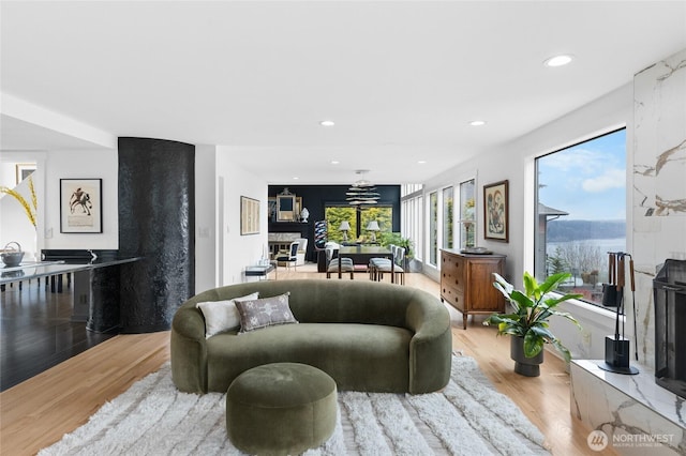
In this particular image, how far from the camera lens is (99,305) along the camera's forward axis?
14.8 ft

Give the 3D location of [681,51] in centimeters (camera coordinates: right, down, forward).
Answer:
(206, -107, 236)

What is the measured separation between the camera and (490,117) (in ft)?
12.3

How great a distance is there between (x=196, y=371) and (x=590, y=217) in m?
3.64

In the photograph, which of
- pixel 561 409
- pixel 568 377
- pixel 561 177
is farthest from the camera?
pixel 561 177

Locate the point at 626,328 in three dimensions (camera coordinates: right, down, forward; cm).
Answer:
(214, 76, 292)

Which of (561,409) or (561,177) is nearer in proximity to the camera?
(561,409)

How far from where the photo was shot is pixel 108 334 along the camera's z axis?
453 cm

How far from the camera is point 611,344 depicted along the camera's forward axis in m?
2.54

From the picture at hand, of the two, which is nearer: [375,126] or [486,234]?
[375,126]

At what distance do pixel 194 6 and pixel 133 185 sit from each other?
3.42 metres

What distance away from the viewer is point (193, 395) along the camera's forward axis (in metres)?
2.88

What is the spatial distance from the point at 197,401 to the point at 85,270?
2213 mm

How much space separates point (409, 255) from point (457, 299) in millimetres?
5305

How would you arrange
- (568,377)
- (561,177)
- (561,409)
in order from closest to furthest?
(561,409) < (568,377) < (561,177)

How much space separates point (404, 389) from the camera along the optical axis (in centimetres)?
295

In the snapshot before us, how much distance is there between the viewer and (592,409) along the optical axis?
244 cm

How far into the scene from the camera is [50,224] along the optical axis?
479 cm

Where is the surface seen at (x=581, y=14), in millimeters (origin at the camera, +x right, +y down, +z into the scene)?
(1184, -1062, 1920)

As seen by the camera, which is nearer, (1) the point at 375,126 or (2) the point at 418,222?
(1) the point at 375,126

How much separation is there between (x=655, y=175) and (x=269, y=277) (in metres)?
7.63

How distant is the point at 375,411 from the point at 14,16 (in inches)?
121

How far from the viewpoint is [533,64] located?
2514 mm
